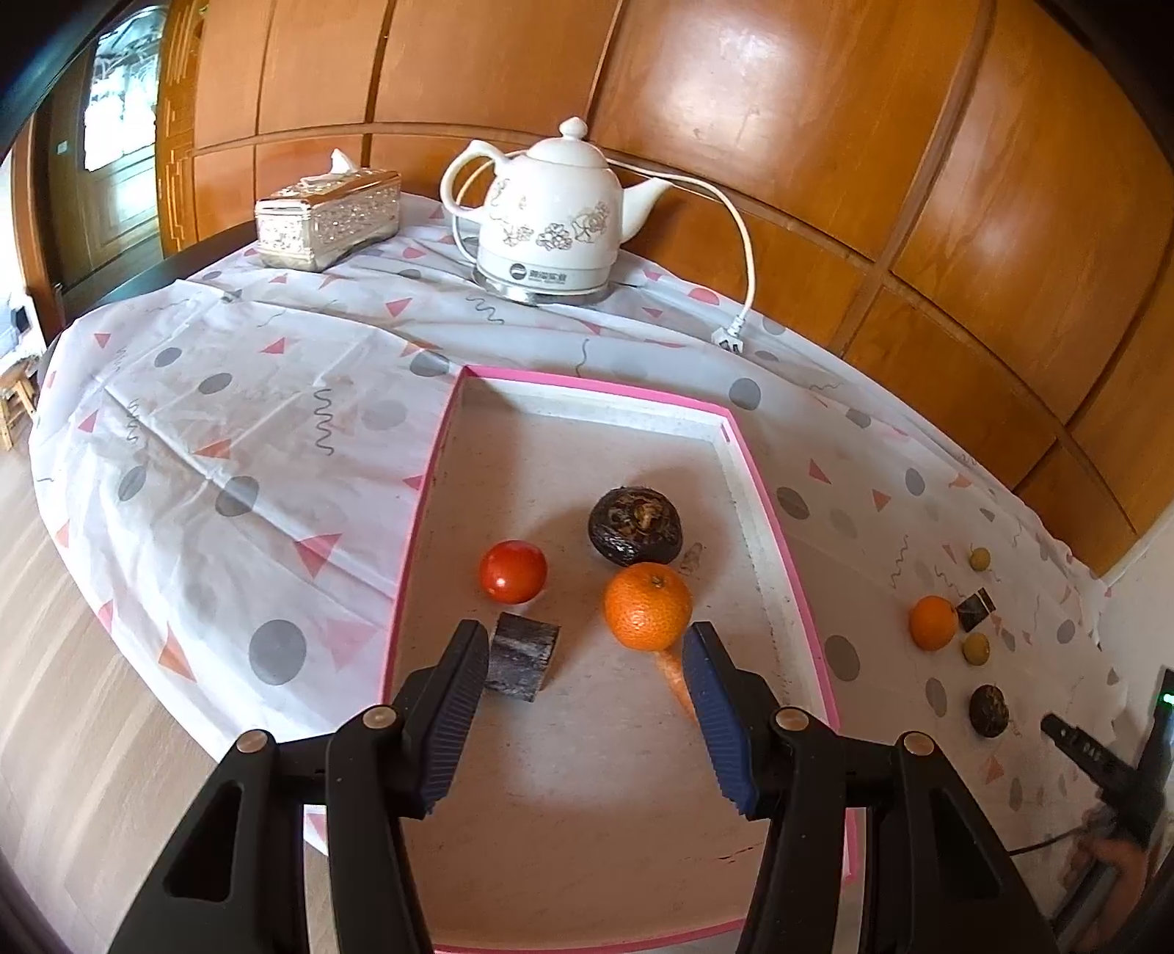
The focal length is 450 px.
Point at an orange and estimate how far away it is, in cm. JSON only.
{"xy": [646, 597], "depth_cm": 18.0}
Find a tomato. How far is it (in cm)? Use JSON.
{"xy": [511, 571], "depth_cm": 18.9}
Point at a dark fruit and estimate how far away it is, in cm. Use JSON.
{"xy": [633, 525], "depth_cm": 21.9}
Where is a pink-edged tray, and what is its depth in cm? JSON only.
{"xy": [585, 826], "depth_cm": 14.5}
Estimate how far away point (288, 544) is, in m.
0.193
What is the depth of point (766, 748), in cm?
6.9
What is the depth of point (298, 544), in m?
0.194
